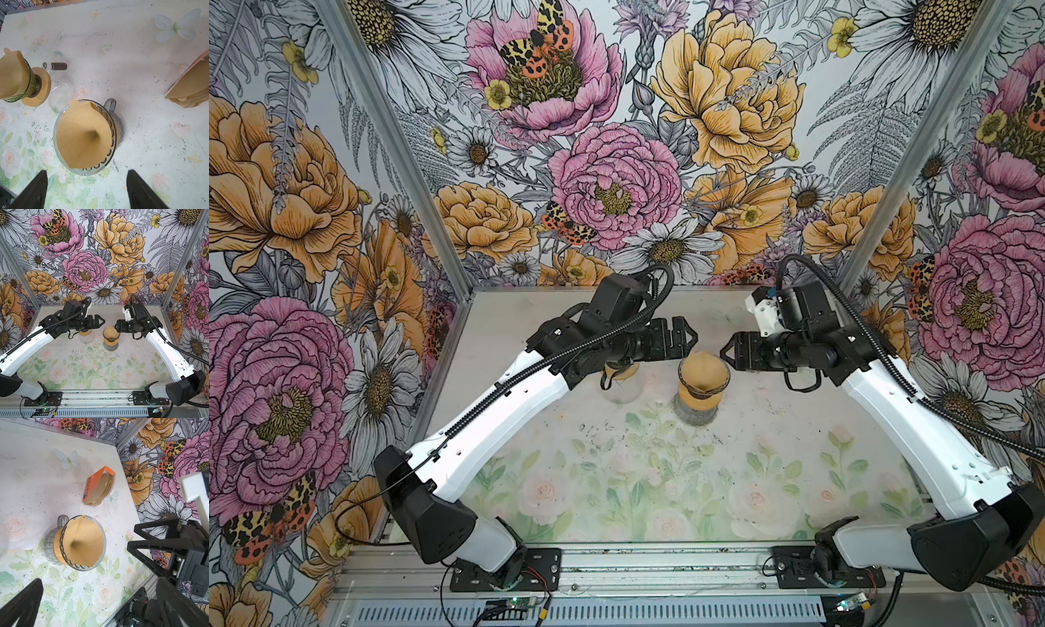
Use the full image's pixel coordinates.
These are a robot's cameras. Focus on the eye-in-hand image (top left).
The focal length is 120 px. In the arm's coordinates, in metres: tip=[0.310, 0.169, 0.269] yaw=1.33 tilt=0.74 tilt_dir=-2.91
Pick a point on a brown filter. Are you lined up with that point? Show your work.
Brown filter: pixel (82, 135)
Where the gripper would land if it went straight down: (108, 156)
Gap right in the picture ≈ -0.062 m
Gap up in the picture ≈ 0.025 m
Picture right, in the arm's axes = (cos(yaw), sin(yaw)) = (cos(1.33), sin(1.33)) = (0.238, 0.971)
Picture up, in the arm's axes = (-sin(yaw), cos(yaw)) = (-0.971, 0.238)
Move = gap right × picture right + gap up × picture up = -0.062 × (0.238, 0.971) + 0.025 × (-0.971, 0.238) = (-0.039, -0.054) m
New position = tip + move = (0.310, 0.169) + (-0.039, -0.054) = (0.271, 0.115) m
Distance to move = √((-0.039)² + (-0.054)²) = 0.067 m
Lined up (within 0.02 m)? 0.067 ≥ 0.02, so no
